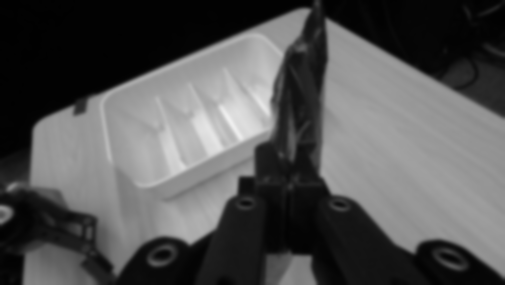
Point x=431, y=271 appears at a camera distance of five centimetres.
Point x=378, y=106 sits thirty-seven centimetres from the camera.
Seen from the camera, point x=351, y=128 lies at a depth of thirty-five centimetres.
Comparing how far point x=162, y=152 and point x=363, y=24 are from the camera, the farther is point x=363, y=24.
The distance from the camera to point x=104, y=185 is thirty-six centimetres.
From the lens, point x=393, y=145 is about thirty-three centimetres away.
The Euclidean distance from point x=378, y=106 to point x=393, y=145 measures seven centimetres.
